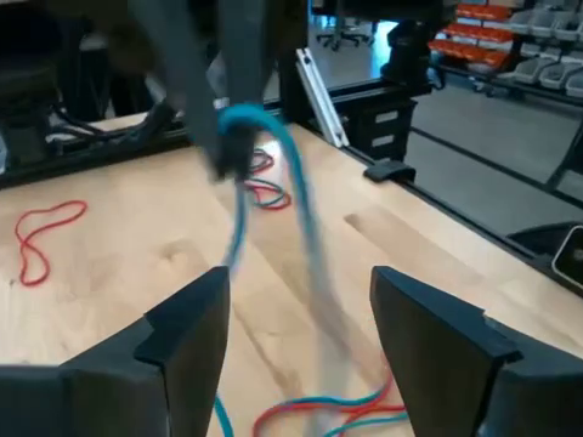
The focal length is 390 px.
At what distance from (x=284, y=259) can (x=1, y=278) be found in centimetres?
24.1

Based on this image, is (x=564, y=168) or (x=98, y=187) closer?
(x=98, y=187)

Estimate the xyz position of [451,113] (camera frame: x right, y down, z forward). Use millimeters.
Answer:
(1172, -775, 2979)

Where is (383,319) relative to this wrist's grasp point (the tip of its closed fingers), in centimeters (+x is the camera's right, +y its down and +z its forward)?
(2.0, 0.5, -1.0)

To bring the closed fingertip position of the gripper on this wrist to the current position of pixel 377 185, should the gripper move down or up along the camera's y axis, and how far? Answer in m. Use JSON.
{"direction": "up", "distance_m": 0.057}

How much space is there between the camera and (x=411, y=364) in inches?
3.38

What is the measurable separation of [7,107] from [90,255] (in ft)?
0.740

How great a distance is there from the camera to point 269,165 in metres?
0.487

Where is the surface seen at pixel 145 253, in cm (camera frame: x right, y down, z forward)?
(-13.2, 3.1, 34.5)

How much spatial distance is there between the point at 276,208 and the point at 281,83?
0.251 m

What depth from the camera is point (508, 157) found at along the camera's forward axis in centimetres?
236.0

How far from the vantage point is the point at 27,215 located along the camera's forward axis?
39.4 centimetres

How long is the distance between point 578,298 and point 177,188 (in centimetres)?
37.9

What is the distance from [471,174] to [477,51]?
165.1 cm

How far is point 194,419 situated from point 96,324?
0.243 m

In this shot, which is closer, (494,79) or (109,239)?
(109,239)

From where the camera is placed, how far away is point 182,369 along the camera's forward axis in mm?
64

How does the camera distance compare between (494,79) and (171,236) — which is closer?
(171,236)

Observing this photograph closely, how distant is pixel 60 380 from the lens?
3.3 centimetres

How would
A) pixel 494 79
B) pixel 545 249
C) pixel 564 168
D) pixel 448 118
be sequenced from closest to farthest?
pixel 545 249 < pixel 564 168 < pixel 448 118 < pixel 494 79

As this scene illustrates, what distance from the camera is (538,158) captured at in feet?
7.671

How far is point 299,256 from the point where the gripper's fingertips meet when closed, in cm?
23.2

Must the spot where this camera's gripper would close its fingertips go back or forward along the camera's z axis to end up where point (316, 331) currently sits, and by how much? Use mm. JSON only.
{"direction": "forward", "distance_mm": 164}

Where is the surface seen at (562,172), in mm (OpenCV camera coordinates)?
(1406, -236, 2122)

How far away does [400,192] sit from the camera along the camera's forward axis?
1.416 ft

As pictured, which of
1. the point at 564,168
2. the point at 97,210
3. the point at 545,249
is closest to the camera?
the point at 545,249

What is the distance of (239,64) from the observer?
0.321 ft
